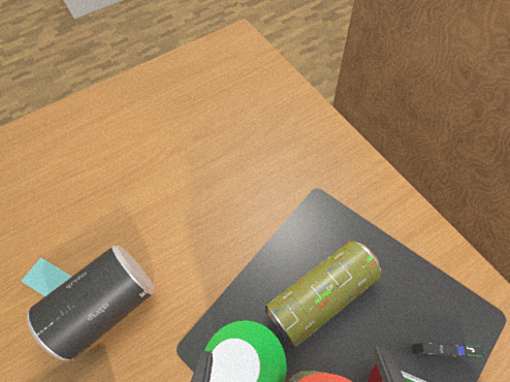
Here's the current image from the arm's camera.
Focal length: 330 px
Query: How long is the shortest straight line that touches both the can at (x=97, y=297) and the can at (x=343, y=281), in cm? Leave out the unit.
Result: 13
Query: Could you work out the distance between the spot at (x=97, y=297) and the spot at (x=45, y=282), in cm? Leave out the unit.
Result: 13
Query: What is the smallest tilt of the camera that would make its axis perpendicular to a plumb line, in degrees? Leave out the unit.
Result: 62
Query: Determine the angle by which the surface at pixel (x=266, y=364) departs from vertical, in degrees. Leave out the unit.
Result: 26
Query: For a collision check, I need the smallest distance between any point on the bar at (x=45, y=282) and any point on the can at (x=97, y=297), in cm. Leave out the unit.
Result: 2
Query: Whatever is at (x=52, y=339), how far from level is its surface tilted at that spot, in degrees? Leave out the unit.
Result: 33
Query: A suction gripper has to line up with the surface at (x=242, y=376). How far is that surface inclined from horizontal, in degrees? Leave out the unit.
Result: 0
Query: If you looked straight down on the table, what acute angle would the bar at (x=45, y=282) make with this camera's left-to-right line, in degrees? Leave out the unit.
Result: 28
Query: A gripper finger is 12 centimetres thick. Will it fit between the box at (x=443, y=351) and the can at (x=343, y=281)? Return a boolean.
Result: false
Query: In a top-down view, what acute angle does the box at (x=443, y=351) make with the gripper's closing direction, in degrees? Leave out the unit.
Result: 4
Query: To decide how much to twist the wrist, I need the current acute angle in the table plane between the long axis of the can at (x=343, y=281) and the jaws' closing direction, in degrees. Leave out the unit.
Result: 35
